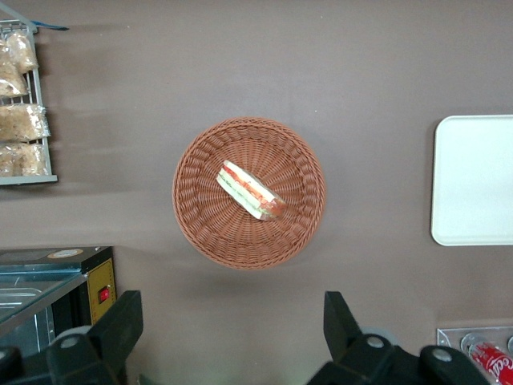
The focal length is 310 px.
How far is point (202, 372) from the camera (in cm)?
69.4
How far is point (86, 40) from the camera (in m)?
0.623
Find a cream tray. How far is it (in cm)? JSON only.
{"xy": [478, 180], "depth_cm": 63.3}
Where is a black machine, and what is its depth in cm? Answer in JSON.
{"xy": [55, 281], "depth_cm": 52.9}
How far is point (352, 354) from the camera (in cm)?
9.8
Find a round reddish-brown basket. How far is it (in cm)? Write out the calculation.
Location: (188, 208)
Edge pixels: (172, 193), (325, 193)
Size in pixels = 325 − 172 = 153 px
Actual size ≈ 29.1 cm
Depth = focal length × actual size / size in pixels = 310 × 29.1 / 153 = 59.0 cm
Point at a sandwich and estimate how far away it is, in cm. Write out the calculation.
Location: (250, 190)
Edge pixels: (239, 204), (259, 180)
Size in pixels = √((259 − 239)² + (204 − 180)²) = 31 px
Actual size ≈ 5.6 cm
Depth = focal length × actual size / size in pixels = 310 × 5.6 / 31 = 56.0 cm
